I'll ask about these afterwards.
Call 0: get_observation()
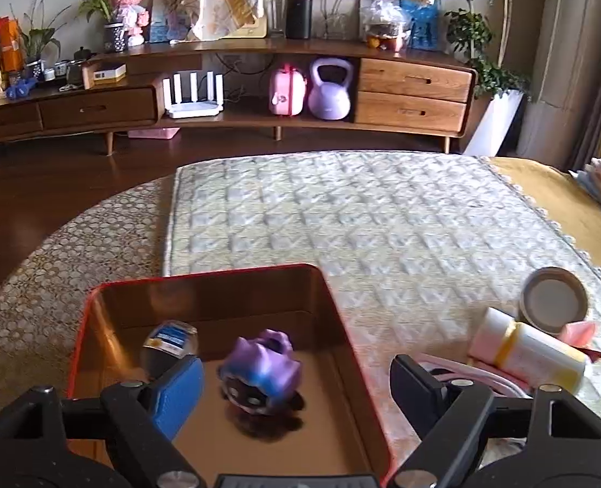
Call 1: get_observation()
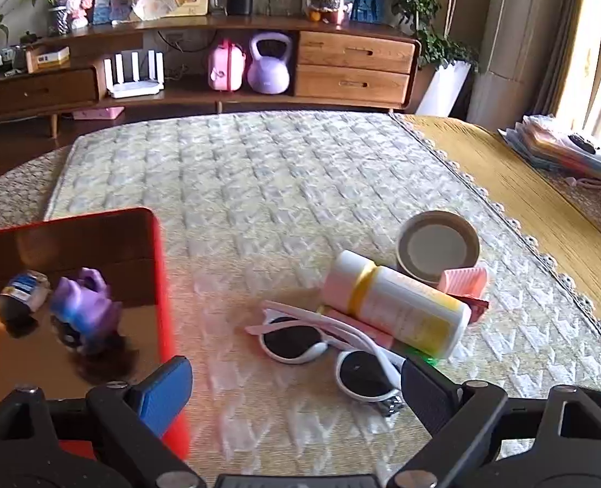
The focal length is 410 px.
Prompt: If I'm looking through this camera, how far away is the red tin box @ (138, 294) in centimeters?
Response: 30.3 cm

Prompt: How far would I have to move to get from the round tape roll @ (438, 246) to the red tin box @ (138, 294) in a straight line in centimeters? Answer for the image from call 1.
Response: 25.4 cm

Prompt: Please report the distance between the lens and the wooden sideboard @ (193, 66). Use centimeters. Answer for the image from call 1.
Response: 176.7 cm

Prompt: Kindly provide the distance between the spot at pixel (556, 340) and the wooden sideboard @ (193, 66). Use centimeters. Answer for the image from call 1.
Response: 188.2 cm

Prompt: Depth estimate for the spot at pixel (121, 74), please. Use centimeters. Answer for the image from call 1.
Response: 158.2 cm

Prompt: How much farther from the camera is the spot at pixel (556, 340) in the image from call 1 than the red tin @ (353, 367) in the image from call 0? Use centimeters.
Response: 5.3 cm

